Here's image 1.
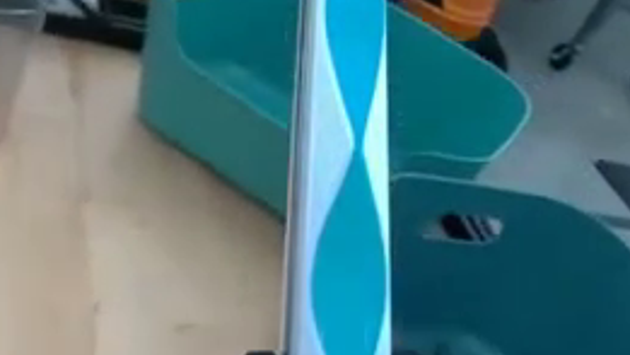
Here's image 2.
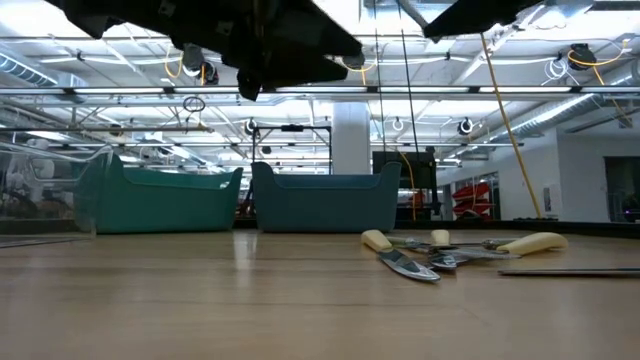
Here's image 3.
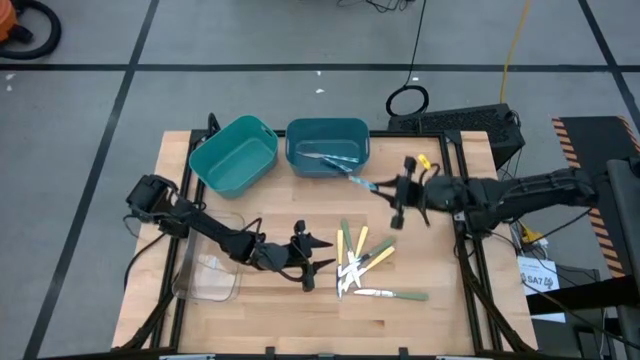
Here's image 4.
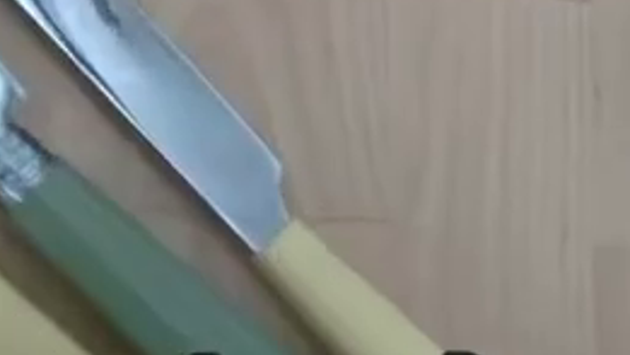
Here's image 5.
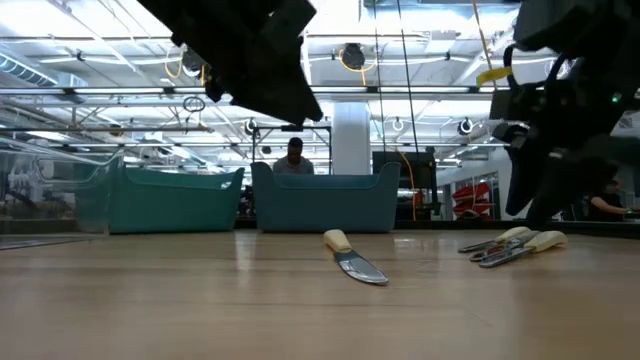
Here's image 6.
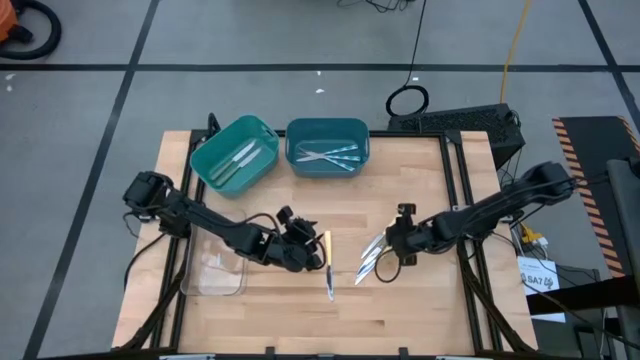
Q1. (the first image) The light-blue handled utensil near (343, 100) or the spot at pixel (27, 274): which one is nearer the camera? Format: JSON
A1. {"answer": "light-blue handled utensil near (343, 100)"}

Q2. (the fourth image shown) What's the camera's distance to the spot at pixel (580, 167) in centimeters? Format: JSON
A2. {"answer_cm": 15.7}

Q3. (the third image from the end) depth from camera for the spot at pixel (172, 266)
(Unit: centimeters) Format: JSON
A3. {"answer_cm": 11.9}

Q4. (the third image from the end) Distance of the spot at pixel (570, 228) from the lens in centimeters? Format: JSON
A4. {"answer_cm": 15.4}

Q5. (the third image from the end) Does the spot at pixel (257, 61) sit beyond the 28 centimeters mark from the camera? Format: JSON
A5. {"answer": false}

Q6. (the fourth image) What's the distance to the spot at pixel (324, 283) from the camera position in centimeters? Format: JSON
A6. {"answer_cm": 13.3}

